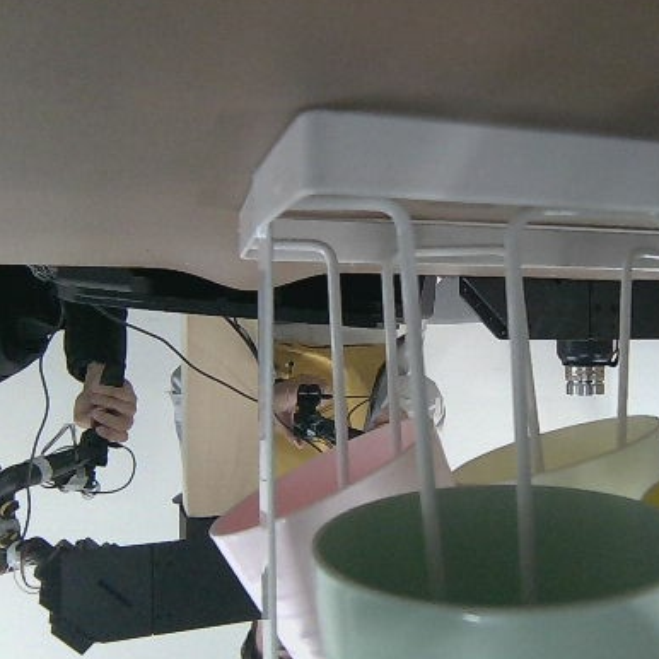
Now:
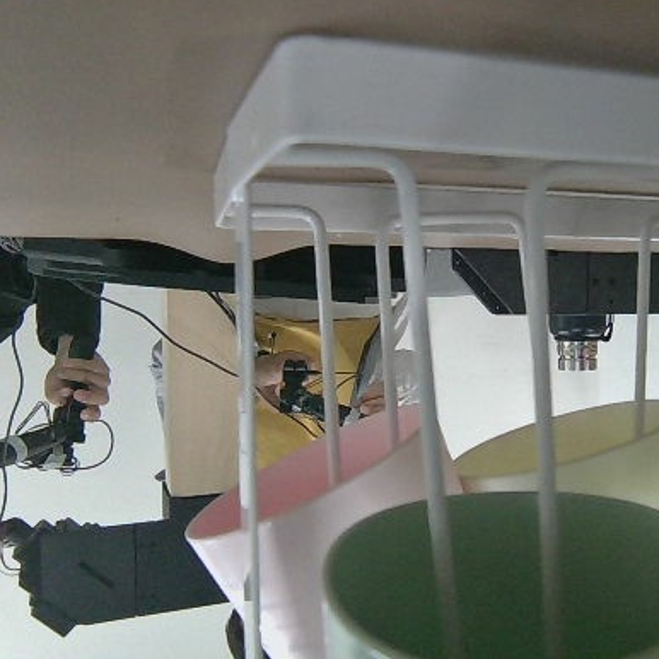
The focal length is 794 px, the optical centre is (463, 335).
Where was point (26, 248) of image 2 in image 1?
[58, 276]
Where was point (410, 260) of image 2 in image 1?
[406, 287]
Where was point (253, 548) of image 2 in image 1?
[270, 548]
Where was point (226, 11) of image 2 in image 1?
[257, 93]
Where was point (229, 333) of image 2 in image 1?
[246, 358]
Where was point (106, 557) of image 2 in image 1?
[124, 576]
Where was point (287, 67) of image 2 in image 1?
[305, 134]
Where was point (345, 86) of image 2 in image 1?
[351, 149]
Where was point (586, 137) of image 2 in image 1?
[549, 187]
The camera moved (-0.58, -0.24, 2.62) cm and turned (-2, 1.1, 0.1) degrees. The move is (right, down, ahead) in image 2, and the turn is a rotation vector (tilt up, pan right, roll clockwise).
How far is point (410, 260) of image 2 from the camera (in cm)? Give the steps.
Match in image 1: (406, 287)
Lens distortion: small
Without the rotation = (406, 287) rotated by (2, -1.1, -0.1) degrees = (390, 259)
Shift in x = 390 - 410 = -20 px
Pixels from centre = 390 - 463 = -73 px
Depth = (focal length · move right - pixels from centre · move ahead) / shift = (794 · (-0.58) - (-73) · 2.62) / (-20) = (-460.52 - (-191.26)) / (-20) = -269.26 / (-20) = 13.5 cm
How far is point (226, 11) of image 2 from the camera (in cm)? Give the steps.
Match in image 1: (257, 93)
Lens distortion: small
Without the rotation = (257, 93) rotated by (2, -1.1, -0.1) degrees = (238, 61)
Shift in y = 61 - 11 = 50 px
Pixels from centre = 61 - 335 = -274 px
Depth = (focal length · move down - pixels from centre · move ahead) / shift = (794 · (-0.24) - (-274) · 2.62) / 50 = (-190.56 - (-717.88)) / 50 = 527.32 / 50 = 10.5 cm
